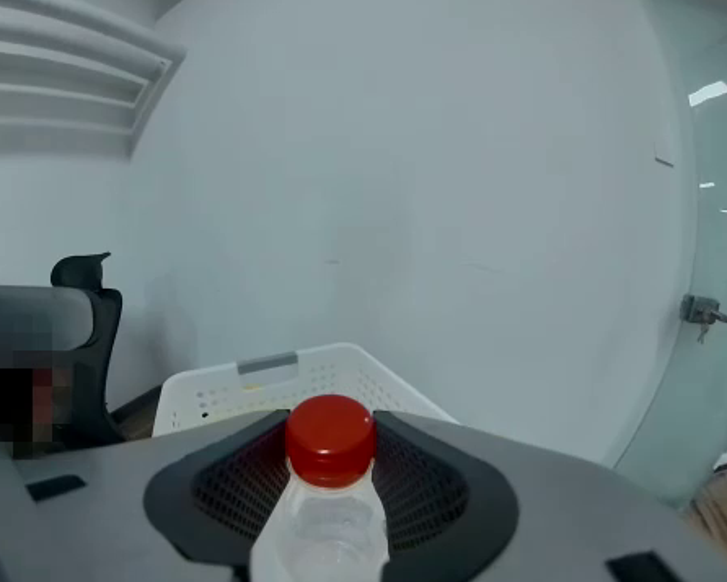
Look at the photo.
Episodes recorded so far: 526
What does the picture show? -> It shows a wide-angle view of a red-capped bottle at a gripper, with a white basket and a plain wall behind it.
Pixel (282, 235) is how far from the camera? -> about 79.8 centimeters
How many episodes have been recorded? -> So far, 526 episodes have been recorded.
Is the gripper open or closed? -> Closed around a bottle
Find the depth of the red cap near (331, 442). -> about 8.7 centimeters
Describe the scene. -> A clear bottle with a red cap is upright in the foreground, in front of the dark, mesh-textured gripper. Behind it are a white perforated plastic basket and a plain white wall. A black office chair is on the left, and a glass door with a lock and keys is on the right.
